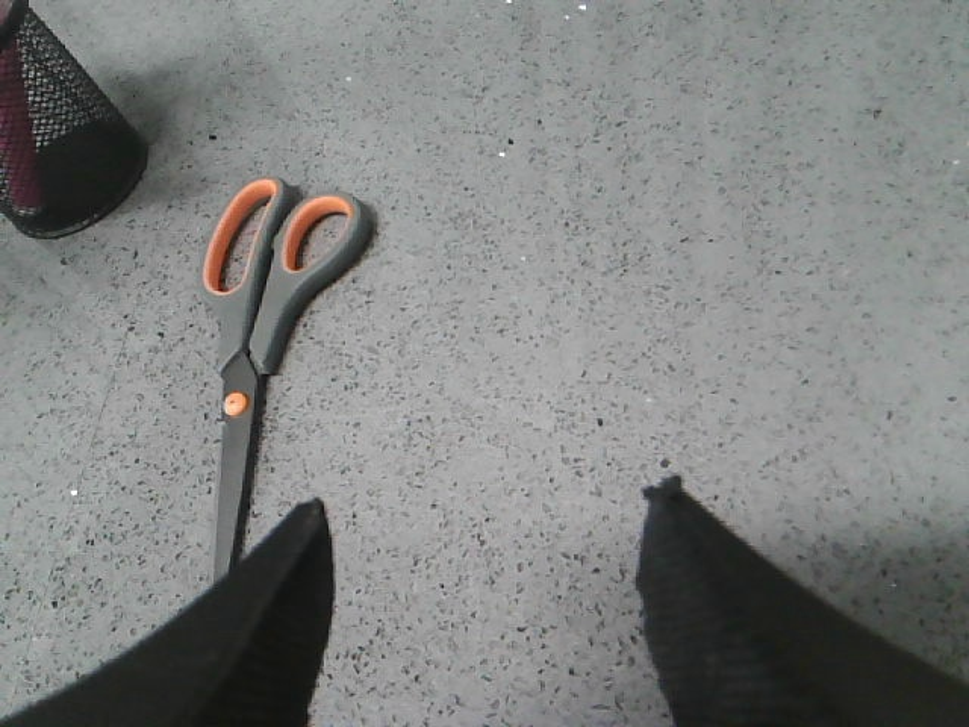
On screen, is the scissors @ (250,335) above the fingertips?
Yes.
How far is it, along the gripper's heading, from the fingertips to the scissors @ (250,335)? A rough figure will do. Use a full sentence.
Only counting the approach direction, the scissors @ (250,335) is forward of the fingertip plane by 8 in.
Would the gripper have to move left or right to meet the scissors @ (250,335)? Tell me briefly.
Measured against the claw, the scissors @ (250,335) lies left.
